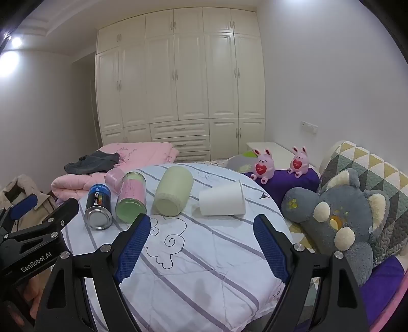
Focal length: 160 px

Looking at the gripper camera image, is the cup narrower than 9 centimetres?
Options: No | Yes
Yes
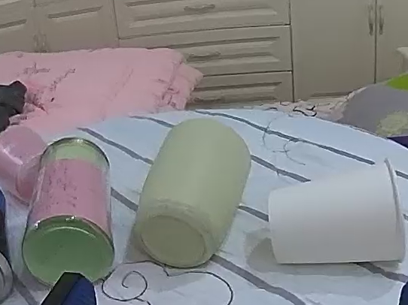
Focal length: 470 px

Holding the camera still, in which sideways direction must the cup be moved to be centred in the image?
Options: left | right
left
